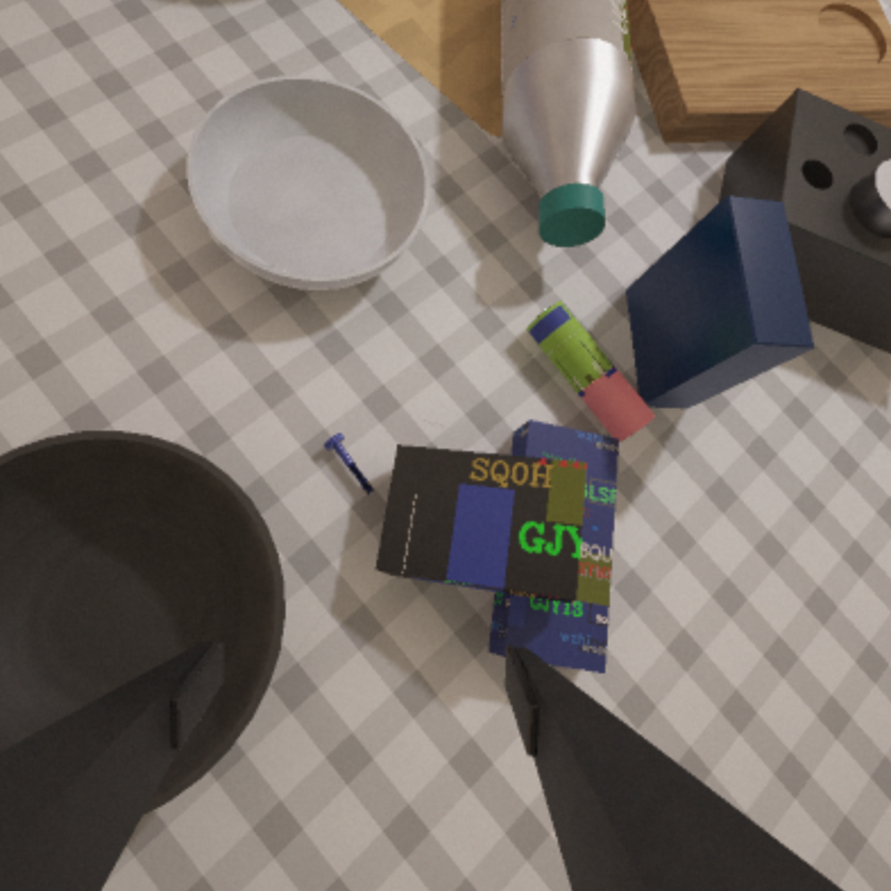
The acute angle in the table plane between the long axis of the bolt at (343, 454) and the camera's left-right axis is 52°.
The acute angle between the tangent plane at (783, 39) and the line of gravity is 90°.
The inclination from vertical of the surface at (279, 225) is 90°.
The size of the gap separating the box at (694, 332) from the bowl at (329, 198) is 4.5 in.
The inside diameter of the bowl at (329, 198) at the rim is 4.0 in.
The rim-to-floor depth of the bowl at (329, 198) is 0.8 in.
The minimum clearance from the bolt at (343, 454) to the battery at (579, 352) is 4.1 in.
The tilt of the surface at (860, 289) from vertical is 0°.
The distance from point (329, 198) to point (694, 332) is 7.0 in.
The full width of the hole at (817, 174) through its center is 0.7 in.
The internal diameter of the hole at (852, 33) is 1.9 in.
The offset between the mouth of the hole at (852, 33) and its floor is 0.2 in.
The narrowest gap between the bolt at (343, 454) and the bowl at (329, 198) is 2.5 in.
